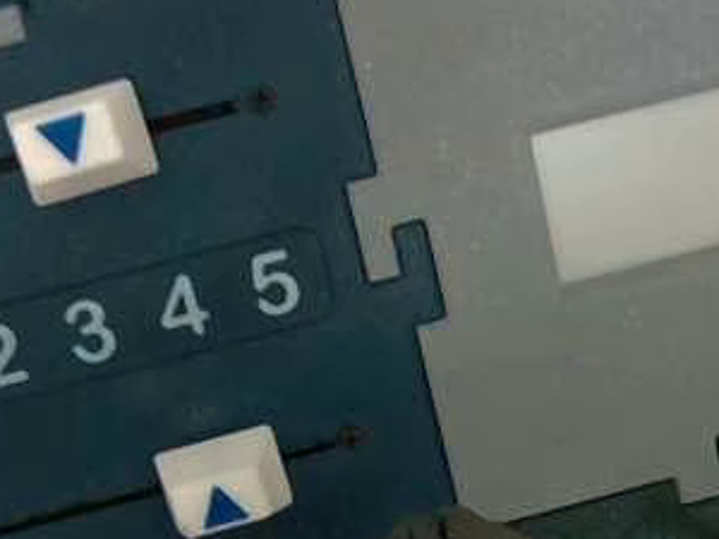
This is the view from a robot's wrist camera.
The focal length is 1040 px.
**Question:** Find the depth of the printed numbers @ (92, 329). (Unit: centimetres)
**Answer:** Looks like 16.5 cm.

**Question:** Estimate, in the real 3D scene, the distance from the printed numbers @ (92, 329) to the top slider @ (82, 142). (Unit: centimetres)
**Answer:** The distance is about 3.3 cm.

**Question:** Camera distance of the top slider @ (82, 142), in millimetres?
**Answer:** 146 mm, roughly.

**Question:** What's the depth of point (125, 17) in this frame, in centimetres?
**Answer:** Point (125, 17) sits about 16.0 cm away.

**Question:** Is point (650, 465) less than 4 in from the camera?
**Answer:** nope

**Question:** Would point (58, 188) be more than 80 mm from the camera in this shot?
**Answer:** yep

